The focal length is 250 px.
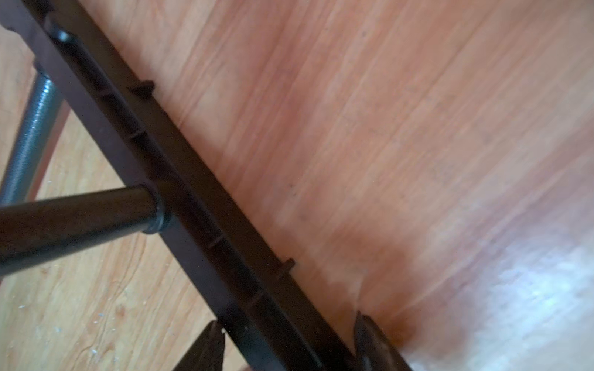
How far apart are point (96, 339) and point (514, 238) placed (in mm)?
233

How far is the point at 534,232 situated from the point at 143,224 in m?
0.125

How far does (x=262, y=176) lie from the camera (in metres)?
0.105

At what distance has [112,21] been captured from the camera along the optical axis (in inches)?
4.96

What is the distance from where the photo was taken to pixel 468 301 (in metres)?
0.083

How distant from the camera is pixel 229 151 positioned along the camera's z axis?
0.109m

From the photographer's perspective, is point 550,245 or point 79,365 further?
point 79,365

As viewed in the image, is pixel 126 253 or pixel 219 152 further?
pixel 126 253

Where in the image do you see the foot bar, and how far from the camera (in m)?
(195, 220), 0.096 m

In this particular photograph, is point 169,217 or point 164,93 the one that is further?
point 164,93

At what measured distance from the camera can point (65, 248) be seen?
6.5 cm

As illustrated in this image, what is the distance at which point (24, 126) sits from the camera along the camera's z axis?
14.0 cm

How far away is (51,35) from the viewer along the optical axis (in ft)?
0.347

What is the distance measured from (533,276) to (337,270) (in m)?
0.059

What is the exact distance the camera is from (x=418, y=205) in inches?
3.35

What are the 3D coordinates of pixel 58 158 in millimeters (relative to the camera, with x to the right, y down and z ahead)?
(-151, -16, 152)

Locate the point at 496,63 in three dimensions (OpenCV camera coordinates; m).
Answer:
(0.058, -0.033, 0.075)

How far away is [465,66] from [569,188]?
43 millimetres
